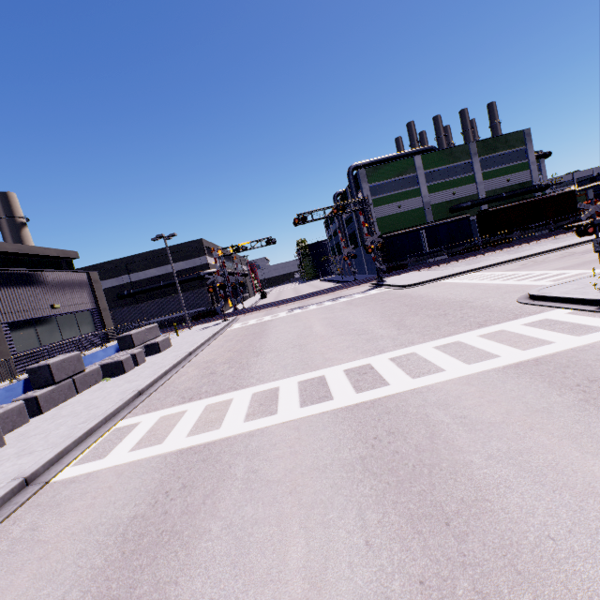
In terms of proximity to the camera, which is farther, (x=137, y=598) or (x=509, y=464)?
(x=509, y=464)

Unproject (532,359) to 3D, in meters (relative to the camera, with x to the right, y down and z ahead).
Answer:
(5.24, 1.34, 6.75)

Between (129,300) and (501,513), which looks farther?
(129,300)

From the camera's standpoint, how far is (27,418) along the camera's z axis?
10.9 m

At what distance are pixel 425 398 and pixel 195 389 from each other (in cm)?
793

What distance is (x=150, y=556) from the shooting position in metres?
3.94

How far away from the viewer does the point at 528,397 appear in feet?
17.7

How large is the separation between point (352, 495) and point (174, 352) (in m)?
17.1

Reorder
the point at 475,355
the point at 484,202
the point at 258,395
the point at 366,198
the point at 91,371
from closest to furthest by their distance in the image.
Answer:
1. the point at 475,355
2. the point at 258,395
3. the point at 91,371
4. the point at 366,198
5. the point at 484,202

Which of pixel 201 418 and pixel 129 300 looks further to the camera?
pixel 129 300

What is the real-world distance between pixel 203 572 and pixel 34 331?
17.3 m

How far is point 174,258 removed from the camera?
4184 centimetres

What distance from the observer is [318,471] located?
15.7 feet

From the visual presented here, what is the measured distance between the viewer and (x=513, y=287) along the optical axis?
48.0 feet

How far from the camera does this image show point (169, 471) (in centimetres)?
587

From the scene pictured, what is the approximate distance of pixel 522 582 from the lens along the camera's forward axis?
266 centimetres

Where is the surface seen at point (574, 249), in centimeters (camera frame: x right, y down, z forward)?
(2024, -370, 2214)

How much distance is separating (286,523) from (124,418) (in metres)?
7.89

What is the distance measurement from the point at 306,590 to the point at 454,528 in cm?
171

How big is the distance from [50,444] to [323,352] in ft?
28.1

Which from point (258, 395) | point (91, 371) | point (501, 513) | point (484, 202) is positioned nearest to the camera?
point (501, 513)

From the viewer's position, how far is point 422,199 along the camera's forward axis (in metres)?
42.2

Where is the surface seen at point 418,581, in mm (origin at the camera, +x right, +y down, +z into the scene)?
(1133, 2692, 2867)
